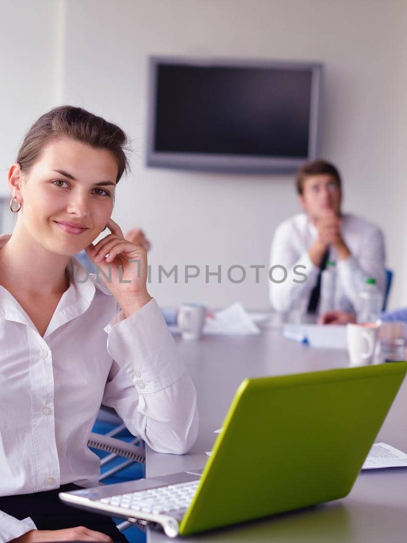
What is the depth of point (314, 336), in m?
2.494
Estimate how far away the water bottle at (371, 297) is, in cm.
272.7
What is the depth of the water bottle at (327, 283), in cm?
313.1
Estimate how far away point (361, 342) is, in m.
2.137
